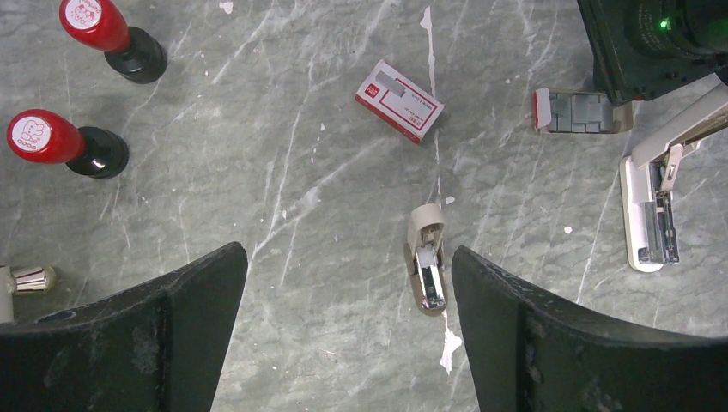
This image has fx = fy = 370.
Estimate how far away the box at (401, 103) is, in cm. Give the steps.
True size ≈ 6.8 cm
Edge pixels: (367, 78), (431, 125)
Size in pixels = √((431 - 367)² + (125 - 78)²) = 79 px
Distance from the camera = focal length · true size / size in pixels = 370 · 6.8 / 79 = 31.8 cm
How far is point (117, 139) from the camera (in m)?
0.30
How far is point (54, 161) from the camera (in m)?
0.25
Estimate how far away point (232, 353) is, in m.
0.31
